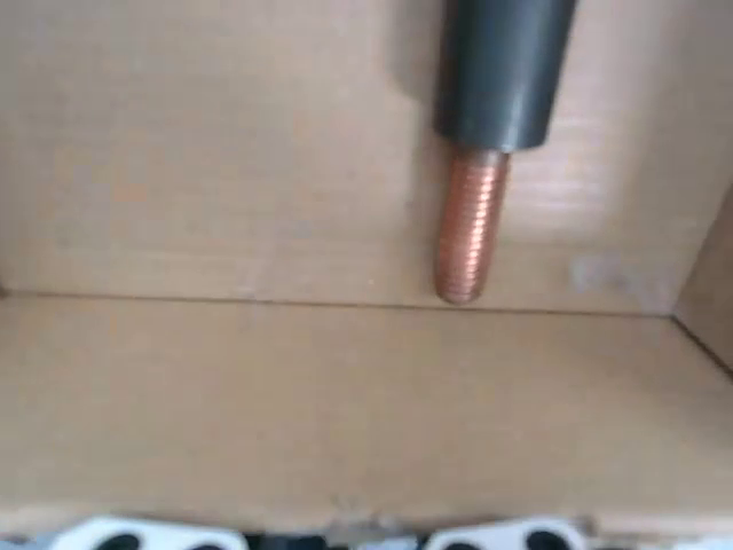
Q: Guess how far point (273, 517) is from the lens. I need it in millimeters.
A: about 64 mm
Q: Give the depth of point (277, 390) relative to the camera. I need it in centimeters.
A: about 8.2 cm
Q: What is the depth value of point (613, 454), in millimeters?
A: about 76 mm
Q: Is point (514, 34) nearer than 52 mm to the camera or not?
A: no
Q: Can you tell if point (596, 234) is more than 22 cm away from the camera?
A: no
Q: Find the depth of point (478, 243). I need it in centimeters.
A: about 9.1 cm
